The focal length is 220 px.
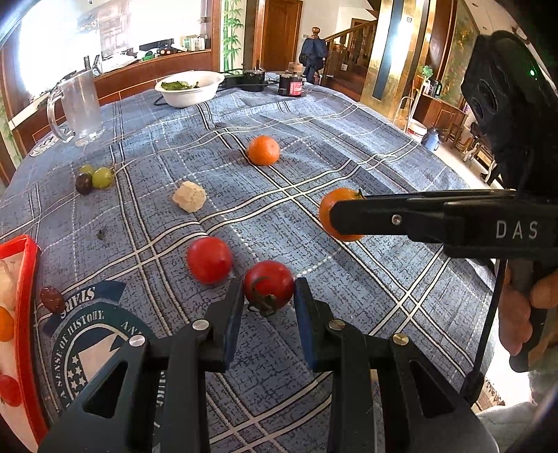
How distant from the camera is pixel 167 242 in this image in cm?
16.2

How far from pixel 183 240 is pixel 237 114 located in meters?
0.272

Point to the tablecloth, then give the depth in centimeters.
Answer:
(348, 147), 30.6 centimeters

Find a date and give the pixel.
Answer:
(51, 299)

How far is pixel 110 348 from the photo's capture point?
0.320 feet

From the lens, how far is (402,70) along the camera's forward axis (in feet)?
4.504

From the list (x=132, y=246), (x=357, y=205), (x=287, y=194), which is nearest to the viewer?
(x=357, y=205)

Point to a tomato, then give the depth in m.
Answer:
(268, 284), 0.109 m

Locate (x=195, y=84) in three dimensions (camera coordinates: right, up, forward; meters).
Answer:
(-0.186, 0.329, 0.388)

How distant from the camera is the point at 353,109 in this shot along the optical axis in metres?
0.403

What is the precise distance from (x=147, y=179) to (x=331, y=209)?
20.7 centimetres

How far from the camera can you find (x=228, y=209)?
0.644 feet

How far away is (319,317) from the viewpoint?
85mm

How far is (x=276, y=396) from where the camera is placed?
0.099 meters

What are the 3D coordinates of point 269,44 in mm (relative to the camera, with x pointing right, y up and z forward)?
(-133, 3968, 3432)

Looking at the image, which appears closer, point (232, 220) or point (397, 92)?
point (232, 220)

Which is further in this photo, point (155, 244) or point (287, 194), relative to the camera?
point (287, 194)

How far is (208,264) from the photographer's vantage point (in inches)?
5.28

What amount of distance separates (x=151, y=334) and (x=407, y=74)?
7.972ft

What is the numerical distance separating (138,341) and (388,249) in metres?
0.199

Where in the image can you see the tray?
[26,314]
